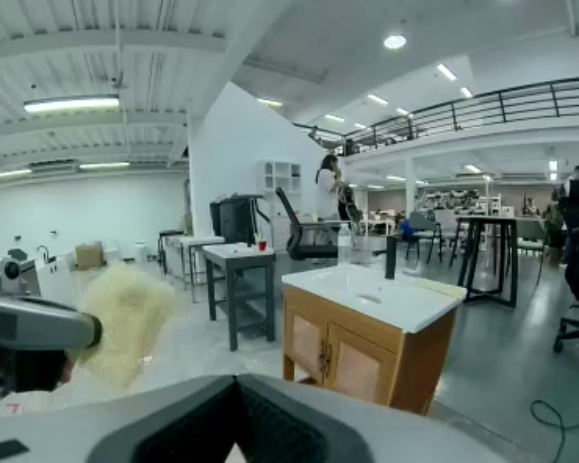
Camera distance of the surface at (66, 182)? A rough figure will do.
Close to 416 cm.

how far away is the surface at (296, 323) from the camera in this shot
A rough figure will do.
Its depth is about 99 cm.

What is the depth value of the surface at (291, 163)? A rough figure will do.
I'd say 511 cm.

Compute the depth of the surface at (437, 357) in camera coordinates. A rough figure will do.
Its depth is about 72 cm.

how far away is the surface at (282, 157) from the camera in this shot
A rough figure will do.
I'd say 491 cm.

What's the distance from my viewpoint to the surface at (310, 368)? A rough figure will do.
Estimated at 91 cm.

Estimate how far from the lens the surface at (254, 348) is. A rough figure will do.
The surface at (254, 348) sits about 179 cm away.

